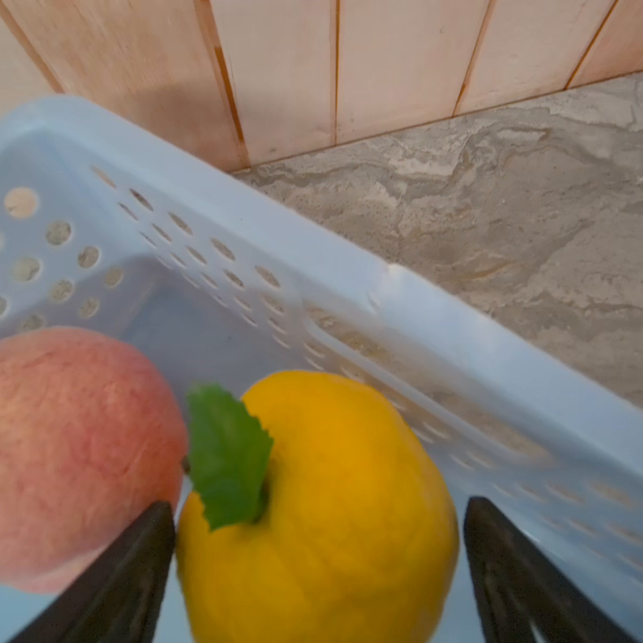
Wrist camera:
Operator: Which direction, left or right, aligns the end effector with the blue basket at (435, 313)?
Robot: right
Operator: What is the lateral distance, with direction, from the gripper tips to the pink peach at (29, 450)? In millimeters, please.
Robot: left 67 mm
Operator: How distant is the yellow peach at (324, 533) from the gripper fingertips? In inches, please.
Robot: about 1.2 in
